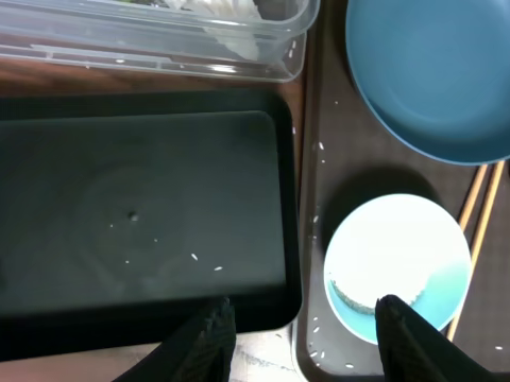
[request] Would the blue dish seen at column 465, row 65 be in the half of this photo touching the neighbouring image if the neighbour went on the left?
[reply] no
[request] To drag the blue dish seen at column 465, row 65 toward the middle of the image, which side of it do you hold, left or right?
[reply] left
